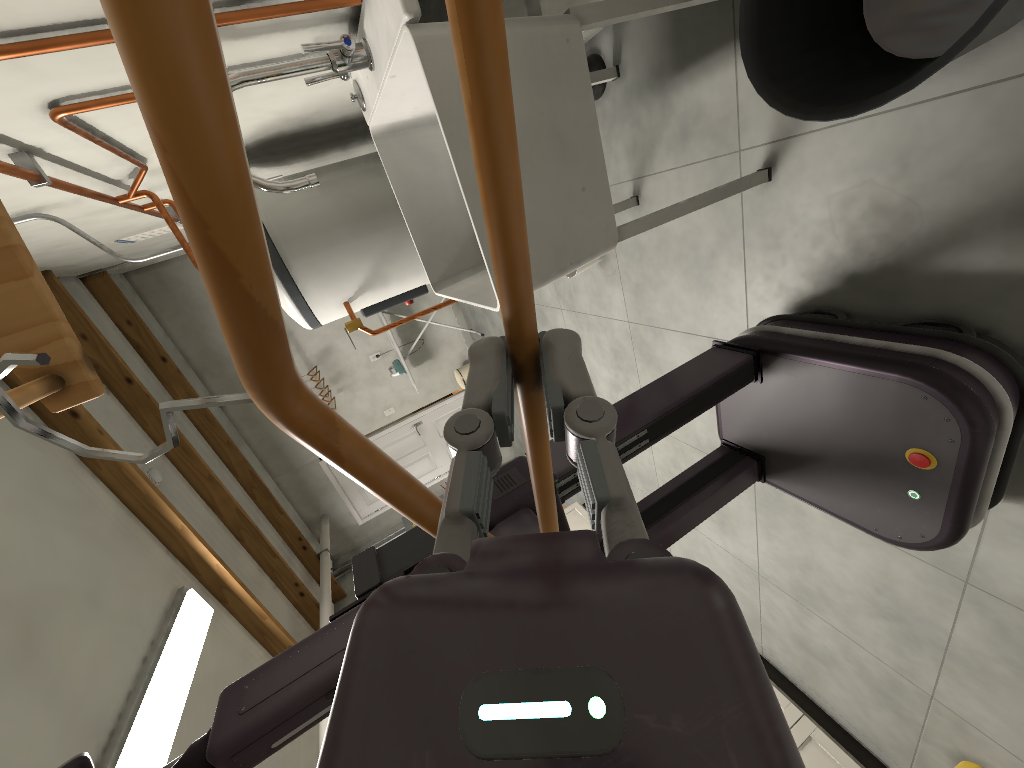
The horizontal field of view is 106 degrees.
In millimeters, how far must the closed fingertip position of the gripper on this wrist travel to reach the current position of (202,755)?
808

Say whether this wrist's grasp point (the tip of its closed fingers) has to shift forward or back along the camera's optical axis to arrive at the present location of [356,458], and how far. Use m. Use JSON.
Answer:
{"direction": "forward", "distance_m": 0.025}

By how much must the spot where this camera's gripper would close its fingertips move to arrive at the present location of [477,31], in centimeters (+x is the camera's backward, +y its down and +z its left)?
(5.5, -5.7, 1.0)

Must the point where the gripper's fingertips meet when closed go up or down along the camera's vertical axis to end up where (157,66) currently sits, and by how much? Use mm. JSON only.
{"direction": "up", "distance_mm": 51}

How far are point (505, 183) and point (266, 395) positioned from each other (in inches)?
3.76

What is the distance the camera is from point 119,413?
2.299 meters

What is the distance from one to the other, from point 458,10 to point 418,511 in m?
0.163

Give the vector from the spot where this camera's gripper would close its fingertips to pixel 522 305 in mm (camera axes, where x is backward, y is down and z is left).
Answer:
(18, -18, 2)

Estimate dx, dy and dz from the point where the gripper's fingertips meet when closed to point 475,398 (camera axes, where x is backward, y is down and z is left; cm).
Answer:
(1.6, 0.7, 1.4)

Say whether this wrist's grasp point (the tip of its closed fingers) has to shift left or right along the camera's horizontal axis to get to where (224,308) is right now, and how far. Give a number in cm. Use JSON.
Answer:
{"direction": "left", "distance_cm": 7.8}

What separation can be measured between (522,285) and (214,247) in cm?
7.1

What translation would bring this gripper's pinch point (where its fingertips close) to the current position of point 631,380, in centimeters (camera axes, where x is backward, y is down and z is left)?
(-191.9, -1.5, -62.7)

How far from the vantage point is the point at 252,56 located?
0.789 meters

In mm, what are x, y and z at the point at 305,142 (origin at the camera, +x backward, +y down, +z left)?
(-1440, -902, 771)

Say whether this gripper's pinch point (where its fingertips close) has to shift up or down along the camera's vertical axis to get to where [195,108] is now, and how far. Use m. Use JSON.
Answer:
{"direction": "up", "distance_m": 0.048}

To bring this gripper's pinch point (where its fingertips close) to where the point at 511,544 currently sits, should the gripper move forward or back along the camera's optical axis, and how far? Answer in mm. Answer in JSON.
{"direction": "back", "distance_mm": 56}

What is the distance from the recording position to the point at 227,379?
3.628 metres

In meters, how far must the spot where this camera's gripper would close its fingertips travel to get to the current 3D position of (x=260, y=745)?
0.773

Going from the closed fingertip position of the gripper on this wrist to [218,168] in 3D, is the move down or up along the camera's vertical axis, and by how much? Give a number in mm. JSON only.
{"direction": "up", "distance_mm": 41}

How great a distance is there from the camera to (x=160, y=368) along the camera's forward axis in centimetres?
286.2
